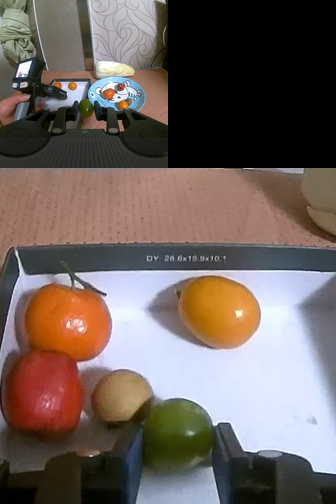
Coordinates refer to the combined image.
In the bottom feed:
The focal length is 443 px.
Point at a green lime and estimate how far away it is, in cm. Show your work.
Pixel: (179, 434)
Edges: (178, 398), (178, 473)
Size in the image = 473 - 398 = 75 px
True size: about 2.5 cm
Depth = focal length * true size / size in the image = 443 * 2.5 / 75 = 14.8 cm
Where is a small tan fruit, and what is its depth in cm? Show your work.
Pixel: (121, 395)
Edges: (91, 406), (152, 387)
Size in the image = sqrt((152 - 91)^2 + (406 - 387)^2) = 64 px
True size: about 2.5 cm
Depth = focal length * true size / size in the image = 443 * 2.5 / 64 = 17.3 cm
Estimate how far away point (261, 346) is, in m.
0.21
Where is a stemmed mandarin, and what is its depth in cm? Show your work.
Pixel: (67, 321)
Edges: (24, 310), (111, 332)
Size in the image = sqrt((111 - 24)^2 + (332 - 310)^2) = 90 px
True size: about 3.7 cm
Depth = focal length * true size / size in the image = 443 * 3.7 / 90 = 18.2 cm
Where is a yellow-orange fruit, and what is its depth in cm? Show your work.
Pixel: (217, 311)
Edges: (177, 312), (260, 312)
Size in the image = 260 - 177 = 83 px
True size: about 3.7 cm
Depth = focal length * true size / size in the image = 443 * 3.7 / 83 = 19.7 cm
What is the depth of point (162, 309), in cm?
21.3
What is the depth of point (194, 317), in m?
0.19
